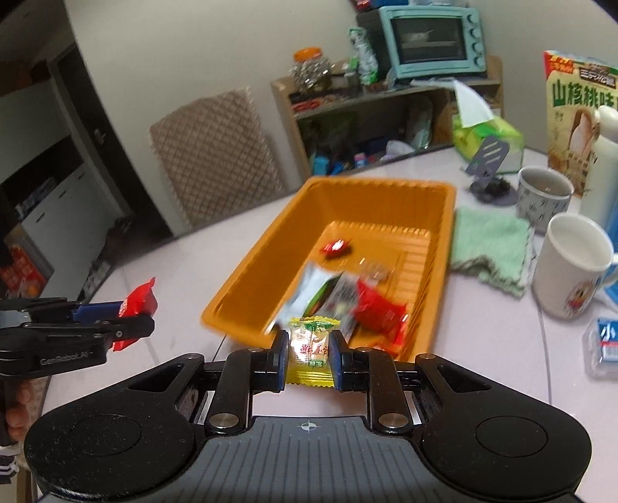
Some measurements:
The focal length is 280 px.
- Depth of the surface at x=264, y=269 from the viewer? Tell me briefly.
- The distance between the lens and the surface at x=264, y=269 is 13 inches.
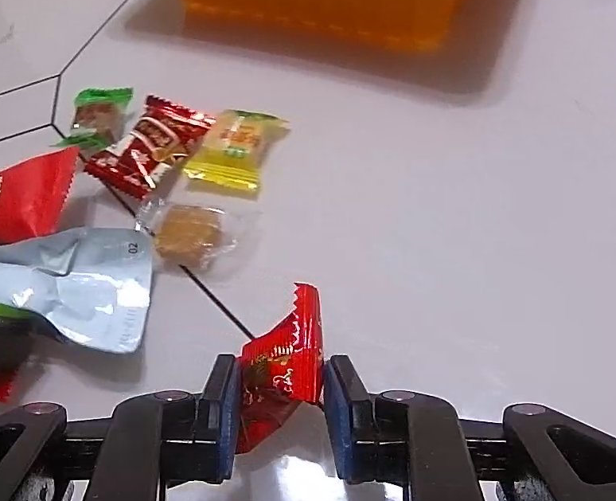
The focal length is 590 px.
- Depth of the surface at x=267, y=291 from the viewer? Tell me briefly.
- The distance between the lens and the surface at x=267, y=291 is 8 inches.
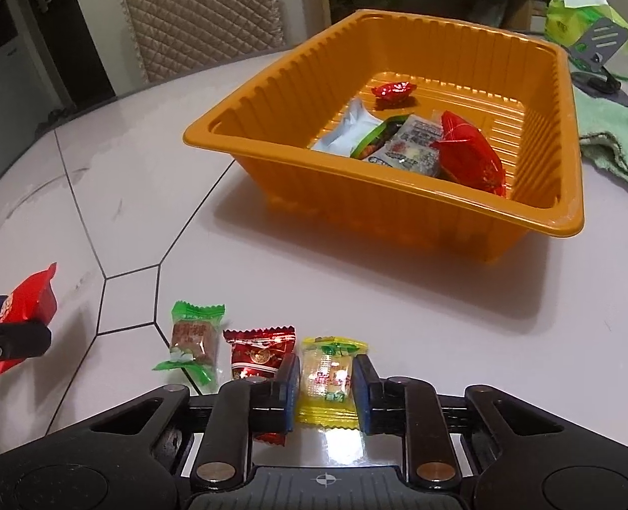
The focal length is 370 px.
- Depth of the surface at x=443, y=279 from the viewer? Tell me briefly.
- The distance between the lens and the surface at x=443, y=279 is 8 inches.
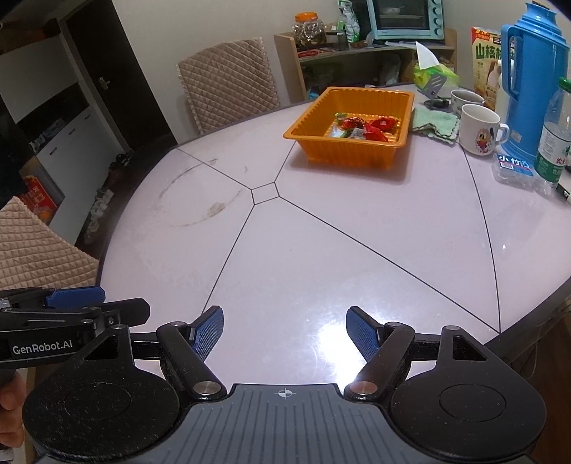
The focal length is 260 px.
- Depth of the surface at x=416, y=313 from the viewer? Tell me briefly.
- The distance between the lens and the surface at x=416, y=313 is 11 inches.
